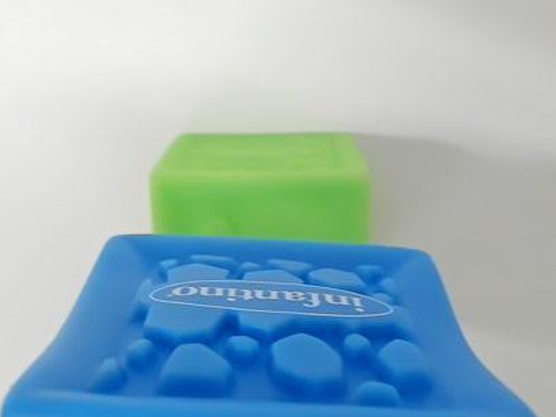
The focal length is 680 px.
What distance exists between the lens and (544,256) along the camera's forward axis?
0.224 meters

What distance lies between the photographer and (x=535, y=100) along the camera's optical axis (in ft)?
0.694

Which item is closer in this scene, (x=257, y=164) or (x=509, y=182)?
(x=257, y=164)

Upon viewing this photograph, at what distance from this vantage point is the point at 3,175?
0.216m

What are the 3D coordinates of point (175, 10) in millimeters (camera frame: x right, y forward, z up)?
(-30, 204, 59)

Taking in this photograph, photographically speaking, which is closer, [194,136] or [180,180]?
[180,180]

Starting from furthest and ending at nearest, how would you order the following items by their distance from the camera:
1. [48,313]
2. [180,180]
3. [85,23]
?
[48,313]
[85,23]
[180,180]

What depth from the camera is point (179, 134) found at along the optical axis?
8.40 inches

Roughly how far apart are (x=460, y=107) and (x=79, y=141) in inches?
4.66

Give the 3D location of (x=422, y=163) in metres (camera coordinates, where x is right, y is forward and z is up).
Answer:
(0.046, 0.216, 0.014)

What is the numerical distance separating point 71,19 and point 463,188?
0.131m

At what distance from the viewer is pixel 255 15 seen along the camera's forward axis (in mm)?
204

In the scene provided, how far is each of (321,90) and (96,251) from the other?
3.50 inches

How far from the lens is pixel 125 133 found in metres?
0.213

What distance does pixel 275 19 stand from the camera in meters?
0.205

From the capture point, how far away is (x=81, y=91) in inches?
8.25

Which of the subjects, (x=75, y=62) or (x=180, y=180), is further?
(x=75, y=62)

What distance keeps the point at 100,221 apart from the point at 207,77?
5.8cm

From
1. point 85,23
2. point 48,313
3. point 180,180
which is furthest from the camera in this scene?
point 48,313

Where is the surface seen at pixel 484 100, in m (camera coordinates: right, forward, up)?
(0.063, 0.211, 0.033)

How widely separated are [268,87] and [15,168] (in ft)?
0.274

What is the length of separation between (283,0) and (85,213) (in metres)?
0.090

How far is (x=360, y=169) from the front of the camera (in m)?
0.167
